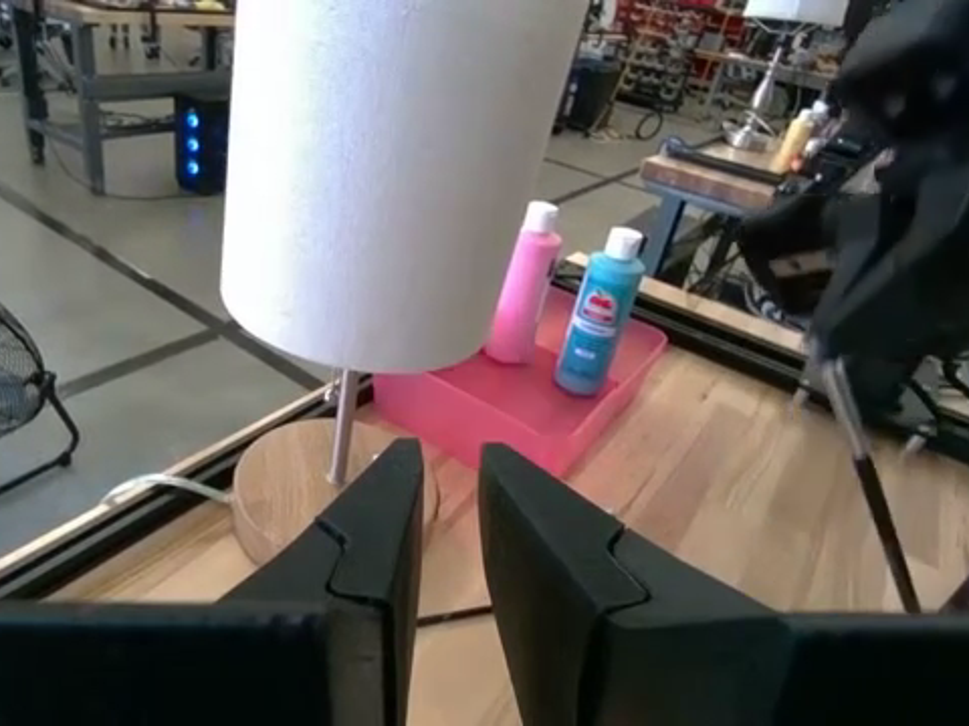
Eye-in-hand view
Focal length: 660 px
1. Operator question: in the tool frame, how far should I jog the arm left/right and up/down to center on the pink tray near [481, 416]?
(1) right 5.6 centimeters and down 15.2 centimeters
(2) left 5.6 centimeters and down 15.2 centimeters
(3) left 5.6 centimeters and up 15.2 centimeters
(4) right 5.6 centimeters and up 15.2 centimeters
(1)
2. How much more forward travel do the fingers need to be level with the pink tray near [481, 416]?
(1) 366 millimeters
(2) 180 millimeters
(1)
